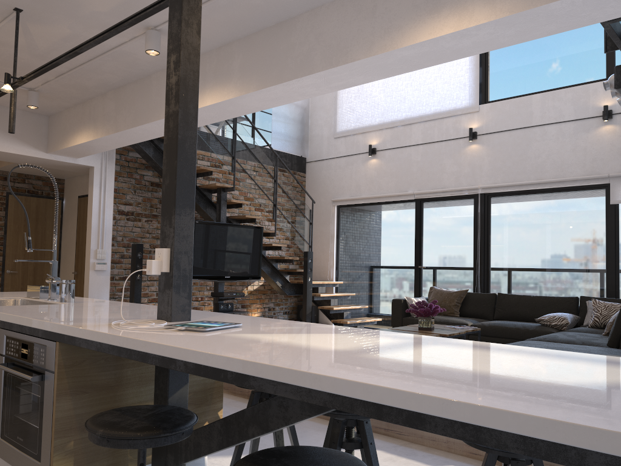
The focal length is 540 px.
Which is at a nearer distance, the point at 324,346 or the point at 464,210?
the point at 324,346

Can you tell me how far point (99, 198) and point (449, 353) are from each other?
6187 millimetres

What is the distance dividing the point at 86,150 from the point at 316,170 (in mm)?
4366

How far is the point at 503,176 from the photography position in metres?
7.30

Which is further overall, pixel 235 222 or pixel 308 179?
pixel 308 179

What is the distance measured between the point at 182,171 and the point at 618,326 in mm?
3823

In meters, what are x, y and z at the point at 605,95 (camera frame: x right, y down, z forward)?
(3.57, -1.76, 6.51)

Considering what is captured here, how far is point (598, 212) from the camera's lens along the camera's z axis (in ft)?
21.6

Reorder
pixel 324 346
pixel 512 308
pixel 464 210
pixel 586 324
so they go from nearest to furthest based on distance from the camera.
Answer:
pixel 324 346 → pixel 586 324 → pixel 512 308 → pixel 464 210

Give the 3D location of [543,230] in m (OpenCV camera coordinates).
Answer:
(3.03, -0.14, 6.99)

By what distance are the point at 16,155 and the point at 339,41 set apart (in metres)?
4.52

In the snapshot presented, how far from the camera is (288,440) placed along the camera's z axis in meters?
3.56

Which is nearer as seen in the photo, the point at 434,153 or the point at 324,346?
the point at 324,346

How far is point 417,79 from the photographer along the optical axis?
8.27 meters

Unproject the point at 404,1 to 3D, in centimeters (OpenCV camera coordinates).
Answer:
(54, -138, 311)

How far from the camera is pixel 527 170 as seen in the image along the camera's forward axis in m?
7.08

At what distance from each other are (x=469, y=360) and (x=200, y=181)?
7011 millimetres

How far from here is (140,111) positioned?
498cm

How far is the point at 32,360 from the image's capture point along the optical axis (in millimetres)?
2170

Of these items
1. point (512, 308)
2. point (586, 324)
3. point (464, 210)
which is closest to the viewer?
point (586, 324)

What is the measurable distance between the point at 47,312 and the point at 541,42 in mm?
6973

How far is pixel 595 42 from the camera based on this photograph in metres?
6.68

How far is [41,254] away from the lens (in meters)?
7.94
